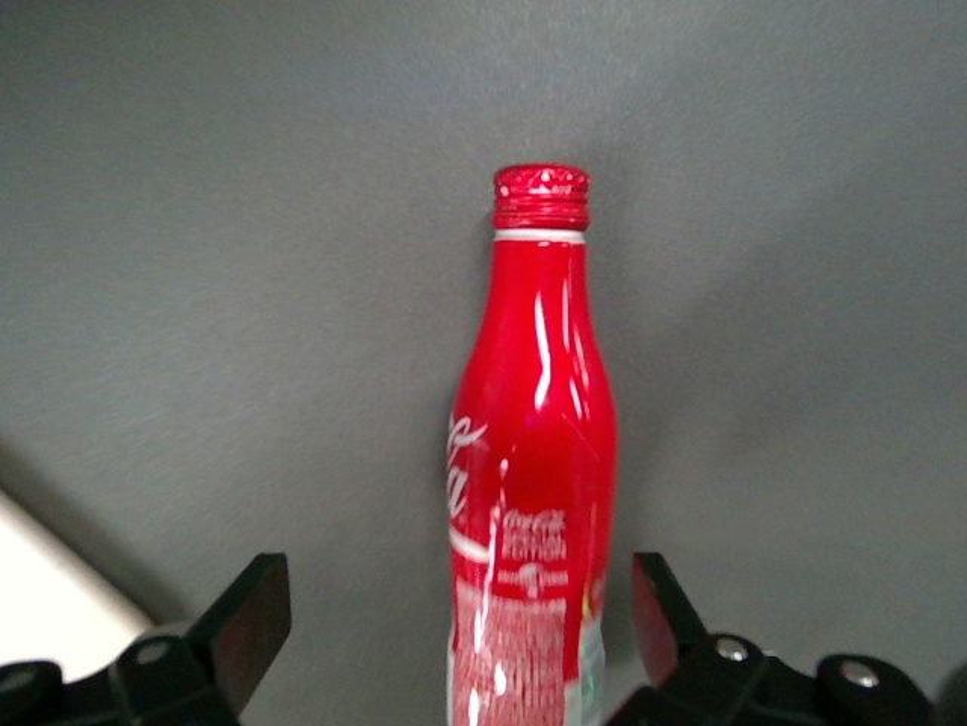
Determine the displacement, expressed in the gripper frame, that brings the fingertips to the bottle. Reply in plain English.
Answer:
0.021 meters right, 0.031 meters up and 0.009 meters forward, relative to the hand.
